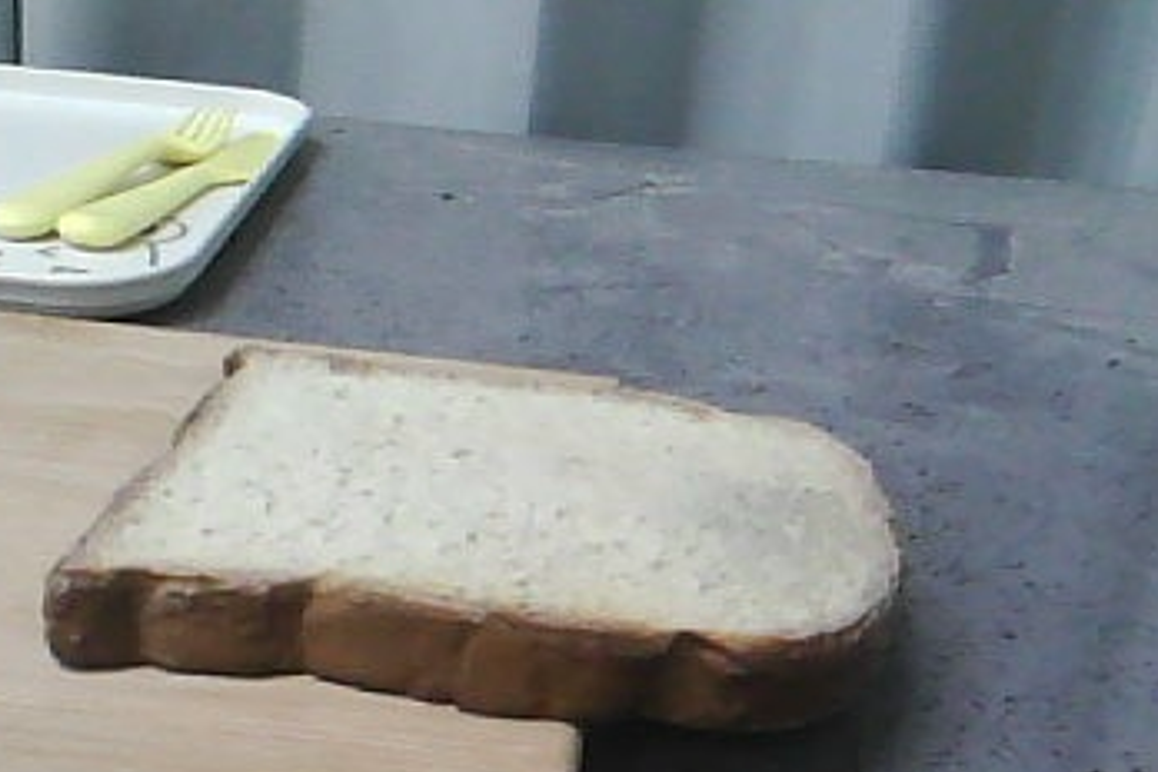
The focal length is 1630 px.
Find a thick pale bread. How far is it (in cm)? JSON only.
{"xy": [520, 544], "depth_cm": 28.3}
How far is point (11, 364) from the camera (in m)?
0.384
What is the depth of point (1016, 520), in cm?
38.9
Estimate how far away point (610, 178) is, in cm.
65.9
